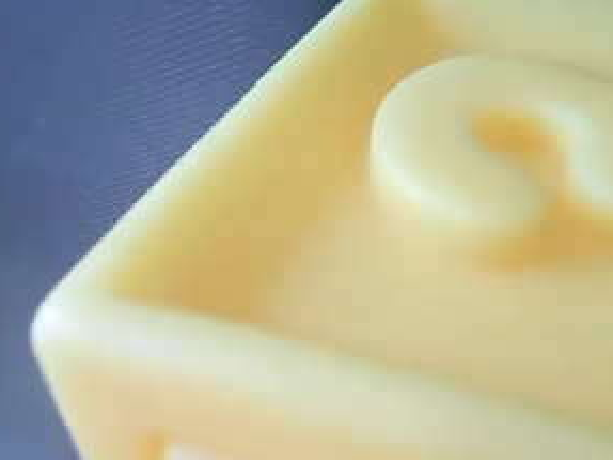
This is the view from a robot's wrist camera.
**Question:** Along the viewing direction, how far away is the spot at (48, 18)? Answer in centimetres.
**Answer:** It's about 17.0 centimetres away.

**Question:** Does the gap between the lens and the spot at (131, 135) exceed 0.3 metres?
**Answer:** no

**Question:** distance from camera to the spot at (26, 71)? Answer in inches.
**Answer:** About 7.1 inches.

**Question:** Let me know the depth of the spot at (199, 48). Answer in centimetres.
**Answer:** Approximately 16.0 centimetres.

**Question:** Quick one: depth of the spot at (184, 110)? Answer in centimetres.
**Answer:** Roughly 16.9 centimetres.

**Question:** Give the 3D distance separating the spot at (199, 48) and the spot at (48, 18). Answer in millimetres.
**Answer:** It comes to 40 millimetres.

